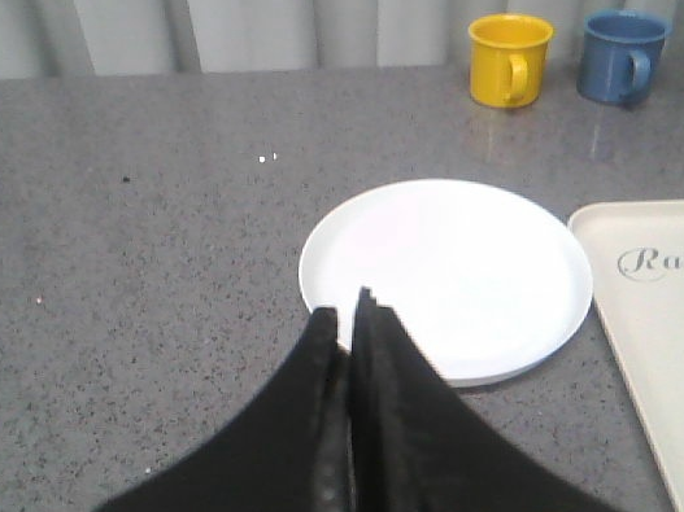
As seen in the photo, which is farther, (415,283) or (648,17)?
(648,17)

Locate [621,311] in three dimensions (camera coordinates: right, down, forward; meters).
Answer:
(0.171, 0.034, 0.393)

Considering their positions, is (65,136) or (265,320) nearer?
(265,320)

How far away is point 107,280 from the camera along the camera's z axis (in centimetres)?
45.2

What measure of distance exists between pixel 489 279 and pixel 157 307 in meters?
0.22

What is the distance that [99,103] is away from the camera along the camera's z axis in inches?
26.06

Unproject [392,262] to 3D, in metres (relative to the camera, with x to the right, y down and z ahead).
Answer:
(0.035, 0.004, 0.445)

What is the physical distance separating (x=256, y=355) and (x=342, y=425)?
306mm

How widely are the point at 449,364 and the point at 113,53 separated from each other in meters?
0.53

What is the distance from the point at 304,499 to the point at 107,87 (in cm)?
70.5

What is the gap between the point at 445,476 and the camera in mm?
68

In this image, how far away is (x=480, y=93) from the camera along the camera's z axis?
599 millimetres

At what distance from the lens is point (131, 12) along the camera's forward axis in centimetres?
65.8

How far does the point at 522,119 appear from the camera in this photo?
1.901 ft

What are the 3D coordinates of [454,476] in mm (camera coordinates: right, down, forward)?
(12, 23, 68)

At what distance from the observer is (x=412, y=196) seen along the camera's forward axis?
479mm

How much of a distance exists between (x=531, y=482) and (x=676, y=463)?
0.982ft

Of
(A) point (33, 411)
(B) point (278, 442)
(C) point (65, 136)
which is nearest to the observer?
(B) point (278, 442)

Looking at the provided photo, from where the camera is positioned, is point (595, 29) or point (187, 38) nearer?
point (595, 29)

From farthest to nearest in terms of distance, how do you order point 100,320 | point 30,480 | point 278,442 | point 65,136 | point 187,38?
point 187,38, point 65,136, point 100,320, point 30,480, point 278,442

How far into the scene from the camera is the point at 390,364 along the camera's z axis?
0.10m

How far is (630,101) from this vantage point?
0.58 meters
